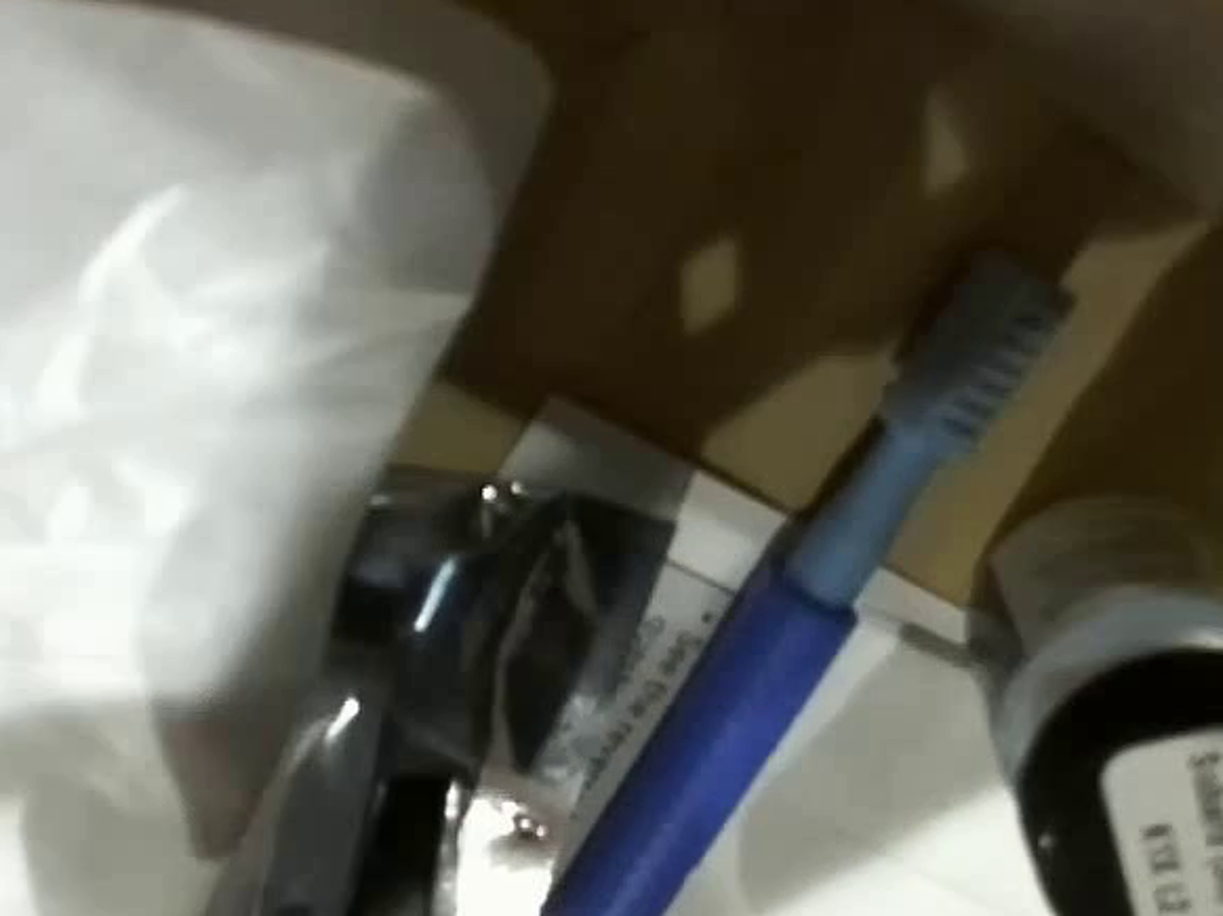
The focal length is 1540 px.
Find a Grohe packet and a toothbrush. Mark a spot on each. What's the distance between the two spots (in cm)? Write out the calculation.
Grohe packet: pixel (901, 914), depth: about 20.1 cm
Toothbrush: pixel (693, 784), depth: about 17.3 cm
Gap in the image plane: about 3.5 cm
Depth gap = 20.1 - 17.3 = 2.8 cm
Total distance = sqrt(gap in the image plane^2 + depth gap^2) = sqrt(3.5^2 + 2.8^2) = 4.5 cm
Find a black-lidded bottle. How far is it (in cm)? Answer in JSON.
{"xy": [1148, 721], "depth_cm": 14.2}
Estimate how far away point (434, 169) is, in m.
0.118
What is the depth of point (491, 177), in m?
0.122
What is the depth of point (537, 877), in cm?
18.2
